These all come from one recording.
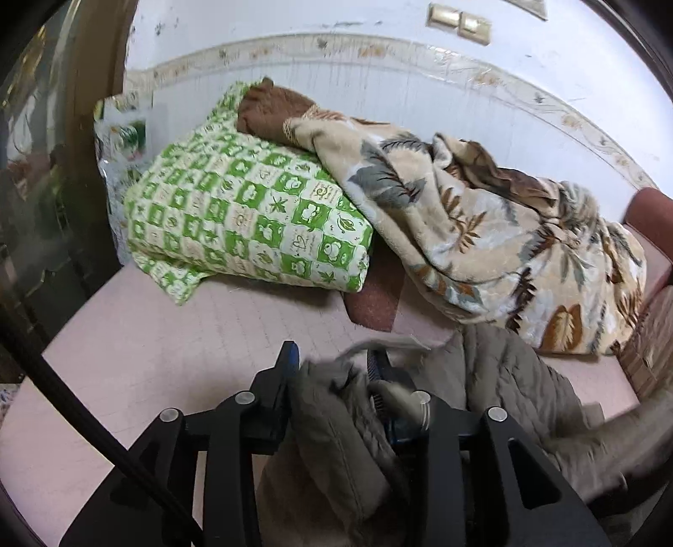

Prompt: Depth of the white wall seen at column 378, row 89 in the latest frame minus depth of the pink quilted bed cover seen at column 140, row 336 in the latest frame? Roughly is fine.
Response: Roughly 17 cm farther from the camera.

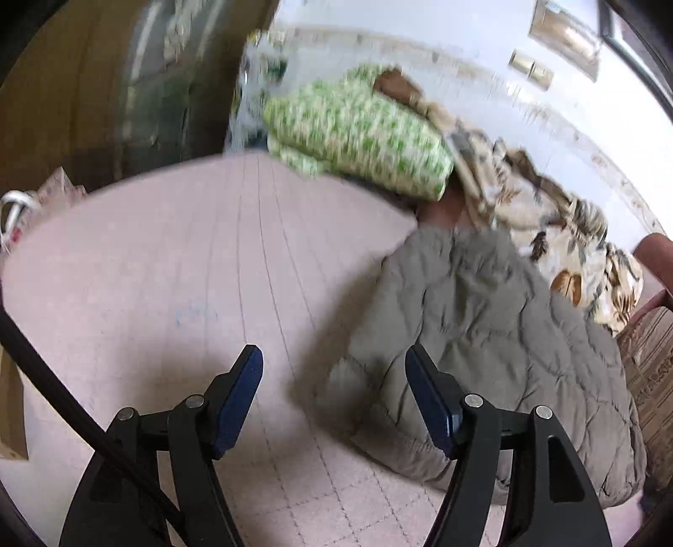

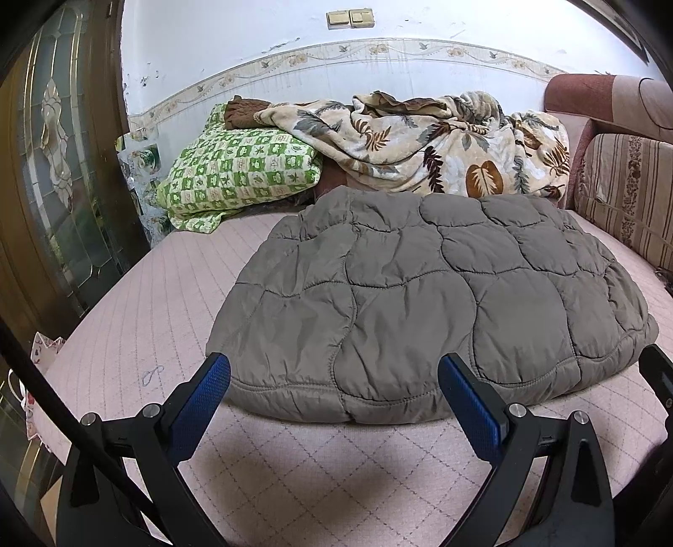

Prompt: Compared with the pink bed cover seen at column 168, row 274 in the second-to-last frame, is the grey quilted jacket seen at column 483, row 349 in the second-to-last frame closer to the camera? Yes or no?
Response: Yes.

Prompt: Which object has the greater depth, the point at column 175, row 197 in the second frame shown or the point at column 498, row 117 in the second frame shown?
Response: The point at column 498, row 117 in the second frame shown is the farther one.

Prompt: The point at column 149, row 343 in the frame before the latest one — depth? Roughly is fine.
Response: I'd estimate 16 cm.

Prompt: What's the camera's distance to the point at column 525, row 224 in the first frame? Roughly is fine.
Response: 40 cm, roughly.

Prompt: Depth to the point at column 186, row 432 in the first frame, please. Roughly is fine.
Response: Close to 6 cm.

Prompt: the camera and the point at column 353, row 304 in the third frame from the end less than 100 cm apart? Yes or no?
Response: Yes.

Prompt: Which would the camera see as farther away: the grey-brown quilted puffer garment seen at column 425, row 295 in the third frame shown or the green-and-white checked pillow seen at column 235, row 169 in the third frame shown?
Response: The green-and-white checked pillow.

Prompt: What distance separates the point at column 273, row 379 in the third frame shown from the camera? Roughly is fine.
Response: Estimated at 18 cm.

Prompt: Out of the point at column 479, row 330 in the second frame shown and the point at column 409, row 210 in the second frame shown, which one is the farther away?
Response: Farther: the point at column 409, row 210 in the second frame shown

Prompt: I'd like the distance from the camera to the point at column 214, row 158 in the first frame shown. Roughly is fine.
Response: Roughly 37 cm from the viewpoint.

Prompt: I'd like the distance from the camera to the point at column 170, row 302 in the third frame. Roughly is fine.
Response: Around 40 cm.

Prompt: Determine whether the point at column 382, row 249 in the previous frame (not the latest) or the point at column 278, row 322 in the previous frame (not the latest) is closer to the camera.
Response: Pretty sure it's the point at column 278, row 322 in the previous frame (not the latest).

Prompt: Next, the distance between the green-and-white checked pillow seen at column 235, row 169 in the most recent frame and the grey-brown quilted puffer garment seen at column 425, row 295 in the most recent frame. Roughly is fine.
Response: approx 59 cm

